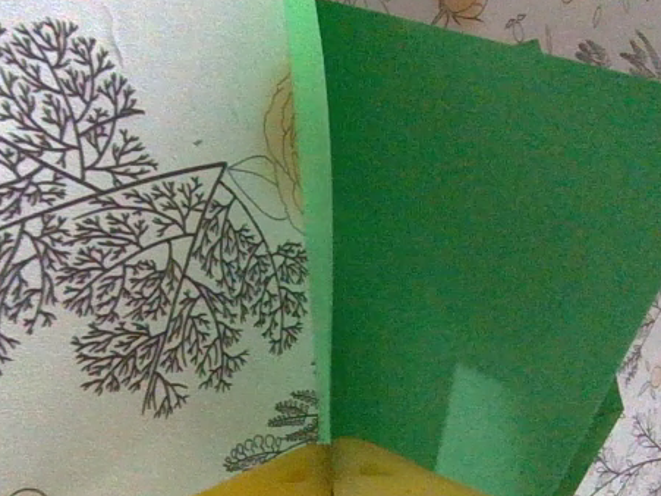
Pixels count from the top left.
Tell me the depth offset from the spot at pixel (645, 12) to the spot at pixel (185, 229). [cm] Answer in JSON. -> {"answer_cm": -9.7}
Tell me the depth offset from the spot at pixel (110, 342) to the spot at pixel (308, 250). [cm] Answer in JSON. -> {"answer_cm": 2.2}
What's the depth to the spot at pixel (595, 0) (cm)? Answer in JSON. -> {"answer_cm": 18.2}
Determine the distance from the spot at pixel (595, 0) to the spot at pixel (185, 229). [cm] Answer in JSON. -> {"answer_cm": 15.5}
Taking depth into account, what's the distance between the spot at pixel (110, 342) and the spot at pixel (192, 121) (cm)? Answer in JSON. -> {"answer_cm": 4.2}
